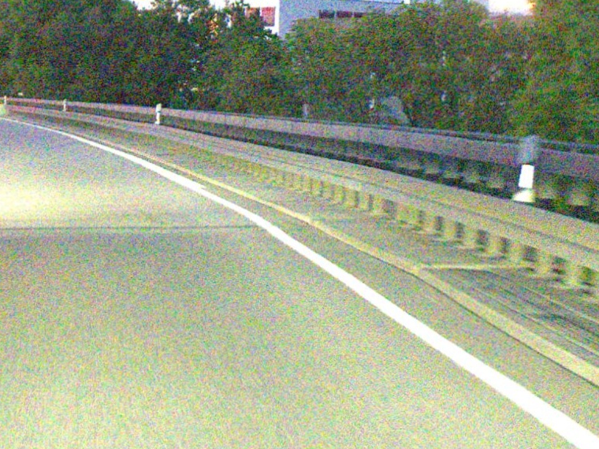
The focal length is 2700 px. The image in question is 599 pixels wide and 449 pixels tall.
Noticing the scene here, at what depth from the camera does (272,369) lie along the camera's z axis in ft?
51.5

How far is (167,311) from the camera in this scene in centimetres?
1970

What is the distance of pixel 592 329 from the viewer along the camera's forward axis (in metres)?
17.3

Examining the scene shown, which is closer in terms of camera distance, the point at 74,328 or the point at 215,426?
the point at 215,426

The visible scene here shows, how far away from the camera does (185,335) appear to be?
17.9 metres

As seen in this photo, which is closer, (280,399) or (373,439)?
(373,439)

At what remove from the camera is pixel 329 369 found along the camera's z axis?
51.6 ft

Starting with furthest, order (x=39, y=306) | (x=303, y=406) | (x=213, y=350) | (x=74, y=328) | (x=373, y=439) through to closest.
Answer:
1. (x=39, y=306)
2. (x=74, y=328)
3. (x=213, y=350)
4. (x=303, y=406)
5. (x=373, y=439)

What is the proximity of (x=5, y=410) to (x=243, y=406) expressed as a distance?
4.01ft

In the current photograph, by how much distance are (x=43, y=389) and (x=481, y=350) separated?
360 cm

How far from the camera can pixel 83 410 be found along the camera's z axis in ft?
44.4

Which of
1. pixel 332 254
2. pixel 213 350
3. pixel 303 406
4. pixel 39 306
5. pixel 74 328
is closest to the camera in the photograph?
pixel 303 406

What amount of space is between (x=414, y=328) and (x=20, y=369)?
3.77 metres

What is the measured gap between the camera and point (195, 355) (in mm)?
16542

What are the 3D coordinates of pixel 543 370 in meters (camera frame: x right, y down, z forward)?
(1.41, 0.84, 15.84)

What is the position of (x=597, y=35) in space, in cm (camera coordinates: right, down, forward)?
(414, -262, 3798)

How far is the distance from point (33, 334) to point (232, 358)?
2.06m

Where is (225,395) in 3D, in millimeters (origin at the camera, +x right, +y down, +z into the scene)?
(-394, 898, 14334)

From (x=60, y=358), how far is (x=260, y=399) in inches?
92.0

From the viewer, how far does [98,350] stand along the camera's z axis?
16711mm

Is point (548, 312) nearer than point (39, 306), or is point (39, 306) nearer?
point (548, 312)

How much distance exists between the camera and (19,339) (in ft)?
56.8

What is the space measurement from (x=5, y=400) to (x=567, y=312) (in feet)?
19.8
